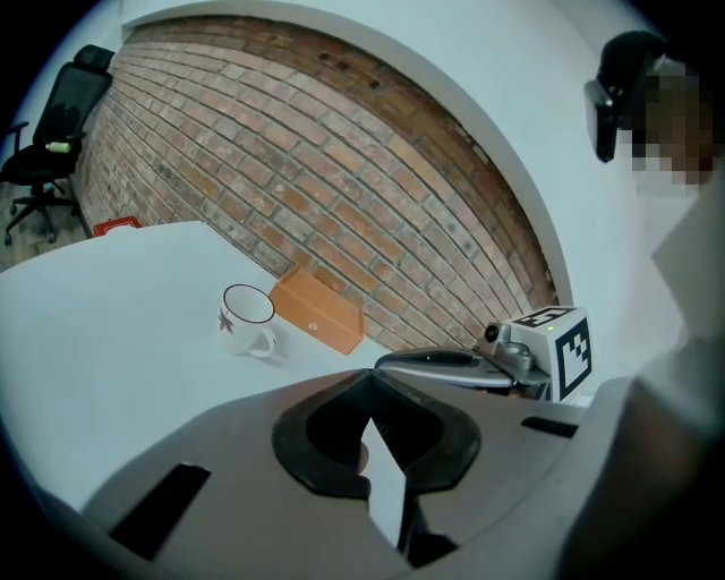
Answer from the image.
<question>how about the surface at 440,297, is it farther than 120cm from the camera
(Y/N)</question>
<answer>N</answer>
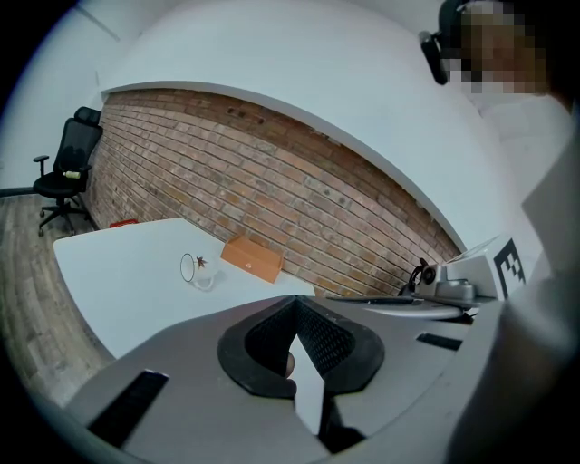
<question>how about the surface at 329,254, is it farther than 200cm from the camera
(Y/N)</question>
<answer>N</answer>
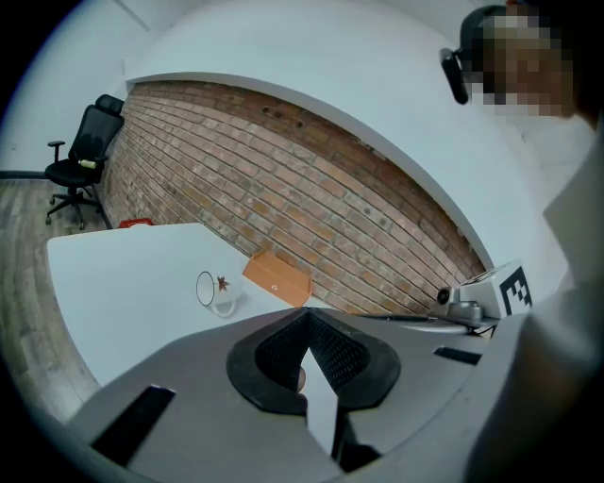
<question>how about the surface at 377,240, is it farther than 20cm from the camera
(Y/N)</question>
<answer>Y</answer>
